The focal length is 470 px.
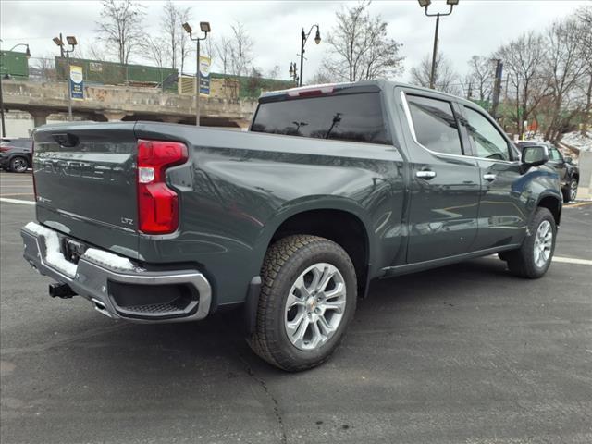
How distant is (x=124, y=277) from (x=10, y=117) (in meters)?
47.2

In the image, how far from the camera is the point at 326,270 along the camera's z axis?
2969 millimetres

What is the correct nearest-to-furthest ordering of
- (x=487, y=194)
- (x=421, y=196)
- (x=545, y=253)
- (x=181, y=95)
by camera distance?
(x=421, y=196)
(x=487, y=194)
(x=545, y=253)
(x=181, y=95)

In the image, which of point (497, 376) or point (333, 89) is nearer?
point (497, 376)

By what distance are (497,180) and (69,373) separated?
379 centimetres

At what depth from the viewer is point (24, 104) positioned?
33031 mm

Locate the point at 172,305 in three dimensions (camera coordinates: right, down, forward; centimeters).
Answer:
(-63, 43, 240)

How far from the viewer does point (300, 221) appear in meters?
3.05

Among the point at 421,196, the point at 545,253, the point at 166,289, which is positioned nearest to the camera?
the point at 166,289

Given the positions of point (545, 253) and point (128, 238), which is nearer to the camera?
point (128, 238)

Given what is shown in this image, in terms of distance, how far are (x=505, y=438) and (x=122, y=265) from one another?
82.0 inches

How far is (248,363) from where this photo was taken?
309 cm

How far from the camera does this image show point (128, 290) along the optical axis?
231 centimetres

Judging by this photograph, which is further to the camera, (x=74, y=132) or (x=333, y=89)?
(x=333, y=89)

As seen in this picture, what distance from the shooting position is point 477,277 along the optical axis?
530cm

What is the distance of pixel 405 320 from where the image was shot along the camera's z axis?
3.92 metres

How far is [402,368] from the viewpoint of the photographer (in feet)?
10.0

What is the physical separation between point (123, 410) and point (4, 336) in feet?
5.16

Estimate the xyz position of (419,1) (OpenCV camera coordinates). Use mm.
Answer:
(4345, -7762, 16562)

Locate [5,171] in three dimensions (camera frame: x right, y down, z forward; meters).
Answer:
(-13.37, -2.32, 21.64)

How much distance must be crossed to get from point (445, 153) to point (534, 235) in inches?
72.9

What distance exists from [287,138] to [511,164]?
2.82m

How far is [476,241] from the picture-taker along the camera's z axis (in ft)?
13.9
